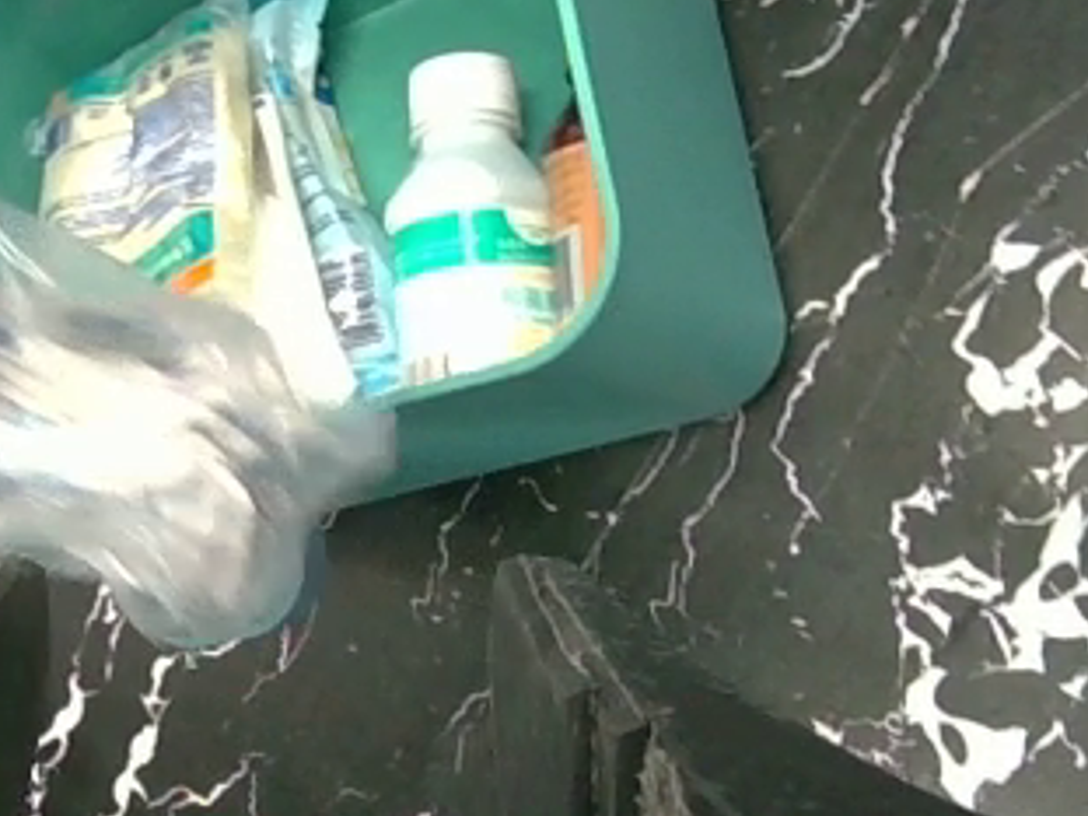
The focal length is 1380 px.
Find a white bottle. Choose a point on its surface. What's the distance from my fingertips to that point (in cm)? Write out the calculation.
Where the fingertips would meet: pixel (266, 581), depth ≈ 14.9 cm
White bottle: pixel (467, 218), depth ≈ 33.9 cm
Ahead = object depth − fingertip depth = 33.9 − 14.9 = 19.0 cm
Right of the fingertips ≈ 3.9 cm
Down from the fingertips ≈ -6.8 cm
Straight-line distance = √(ahead² + right² + down²) = √(19.0² + 3.9² + (-6.8)²) = 20.6 cm
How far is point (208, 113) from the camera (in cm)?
36.9
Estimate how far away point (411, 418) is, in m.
0.27
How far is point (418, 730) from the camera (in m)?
0.39
